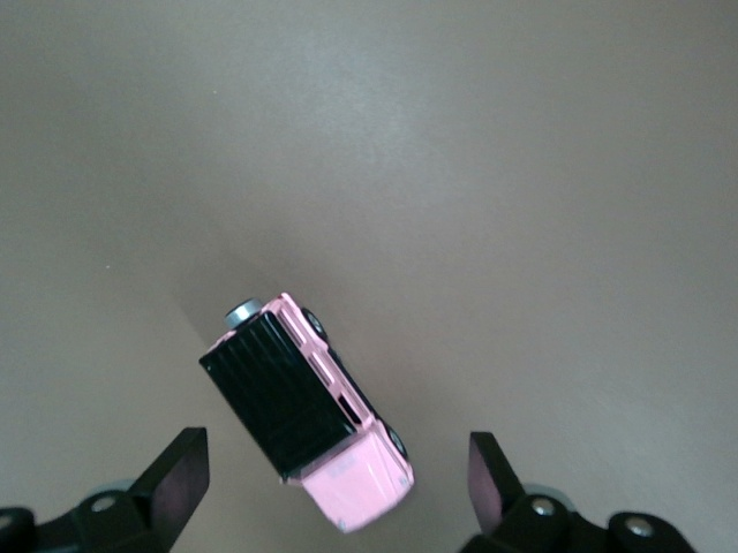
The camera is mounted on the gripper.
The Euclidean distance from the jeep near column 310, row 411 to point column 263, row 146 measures 0.152 m.
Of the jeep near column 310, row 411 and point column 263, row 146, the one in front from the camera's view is the jeep near column 310, row 411.
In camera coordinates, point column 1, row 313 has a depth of 0.262 m.
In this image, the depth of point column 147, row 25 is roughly 0.259 m.
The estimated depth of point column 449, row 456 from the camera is 0.253 m.
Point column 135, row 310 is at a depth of 0.259 m.
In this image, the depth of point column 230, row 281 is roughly 0.257 m.
